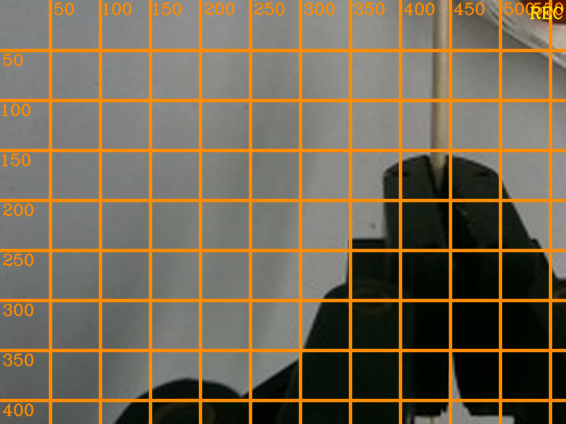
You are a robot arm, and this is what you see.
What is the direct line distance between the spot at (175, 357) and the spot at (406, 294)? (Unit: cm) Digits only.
7.9
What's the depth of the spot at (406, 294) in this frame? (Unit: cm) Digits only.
6.9
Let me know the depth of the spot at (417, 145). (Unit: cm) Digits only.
15.1
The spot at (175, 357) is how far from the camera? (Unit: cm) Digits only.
13.5
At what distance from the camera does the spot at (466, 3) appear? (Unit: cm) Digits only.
14.0
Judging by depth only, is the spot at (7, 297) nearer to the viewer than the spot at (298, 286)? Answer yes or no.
yes
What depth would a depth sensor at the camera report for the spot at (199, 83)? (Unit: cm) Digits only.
12.5
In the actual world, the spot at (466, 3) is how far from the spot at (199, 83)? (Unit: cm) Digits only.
6.9
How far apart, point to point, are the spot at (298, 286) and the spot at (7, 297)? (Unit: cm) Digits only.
5.9
